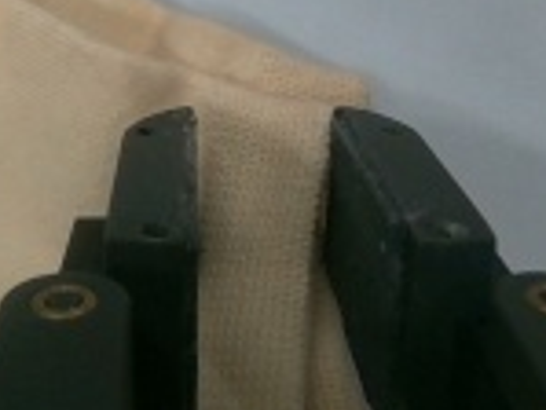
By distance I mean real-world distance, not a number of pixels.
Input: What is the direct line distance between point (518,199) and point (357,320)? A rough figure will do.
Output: approx 41 millimeters
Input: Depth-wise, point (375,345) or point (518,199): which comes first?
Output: Point (375,345) is closer to the camera.
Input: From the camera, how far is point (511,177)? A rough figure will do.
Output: It's roughly 118 millimeters from the lens.
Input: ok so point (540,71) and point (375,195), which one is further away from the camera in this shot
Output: My answer is point (540,71).
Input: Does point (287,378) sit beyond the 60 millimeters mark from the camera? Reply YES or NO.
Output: YES
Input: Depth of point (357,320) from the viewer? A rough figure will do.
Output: About 88 millimeters.
